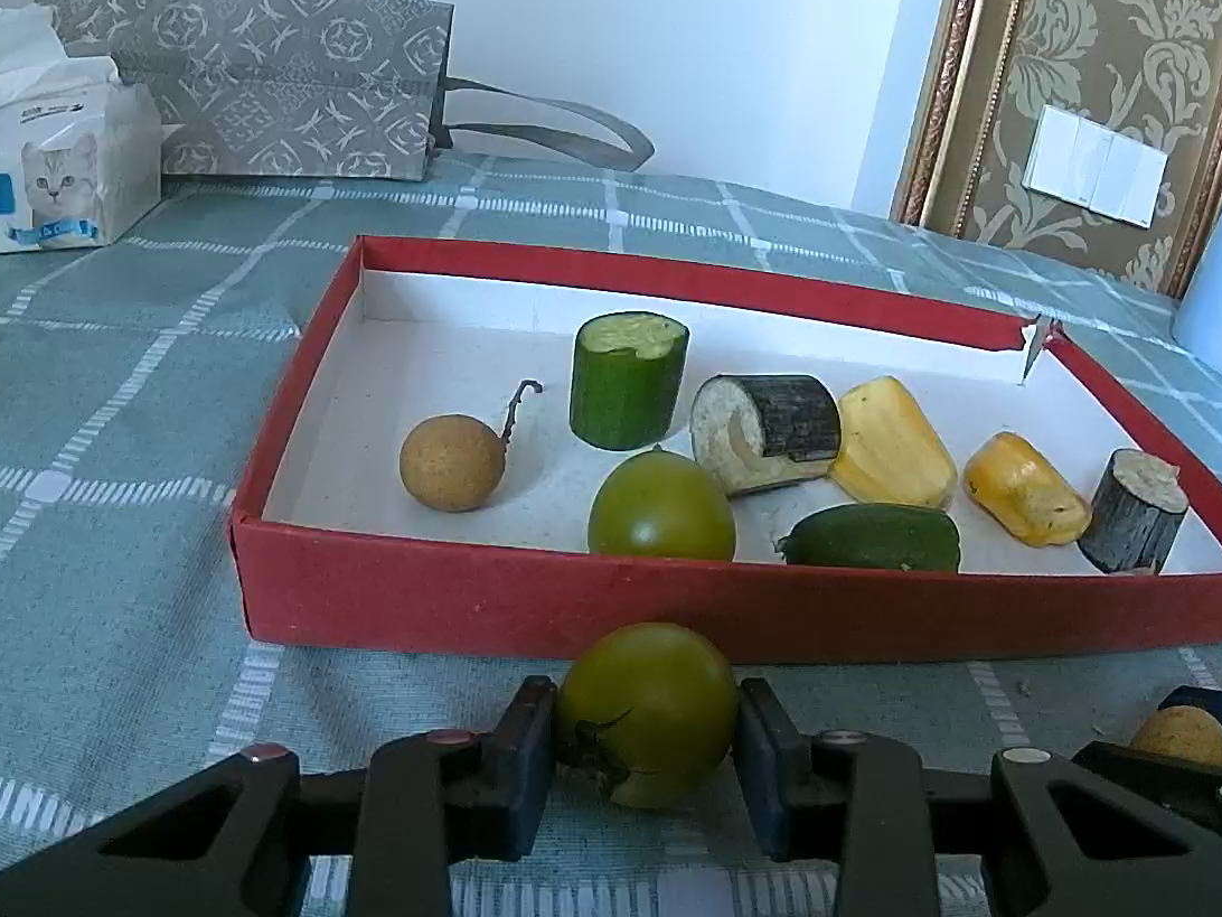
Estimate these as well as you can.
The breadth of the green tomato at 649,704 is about 1.2 inches.
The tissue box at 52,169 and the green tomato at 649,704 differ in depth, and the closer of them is the green tomato.
